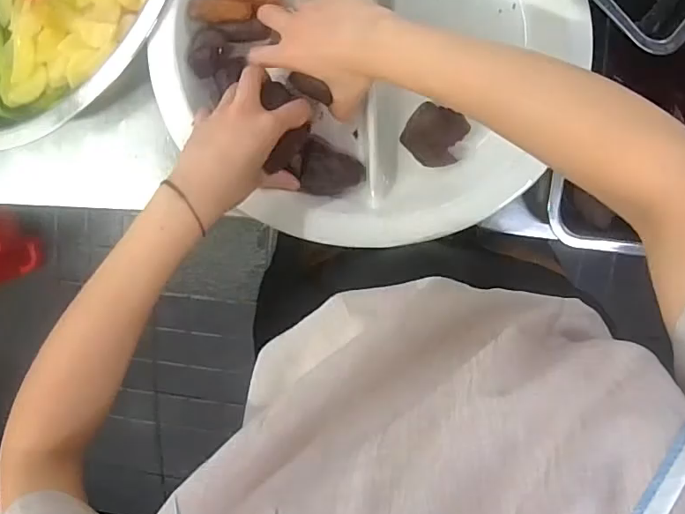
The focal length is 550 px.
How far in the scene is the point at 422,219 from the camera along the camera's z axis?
0.464m

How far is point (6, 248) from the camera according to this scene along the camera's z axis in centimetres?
127.9

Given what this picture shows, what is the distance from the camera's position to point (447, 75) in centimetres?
32.3

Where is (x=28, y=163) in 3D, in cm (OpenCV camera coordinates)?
(-33.6, -10.3, 50.6)

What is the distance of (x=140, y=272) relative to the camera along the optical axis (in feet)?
1.134

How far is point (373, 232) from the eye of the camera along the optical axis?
0.467 metres

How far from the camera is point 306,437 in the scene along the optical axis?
9.92 inches

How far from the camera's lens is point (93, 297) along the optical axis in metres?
0.333

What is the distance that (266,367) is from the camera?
13.99 inches

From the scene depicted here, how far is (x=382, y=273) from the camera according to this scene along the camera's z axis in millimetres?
433

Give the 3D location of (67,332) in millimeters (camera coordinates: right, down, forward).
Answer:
(-181, 47, 322)

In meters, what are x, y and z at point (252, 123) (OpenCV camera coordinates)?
(-0.066, -0.098, 0.386)
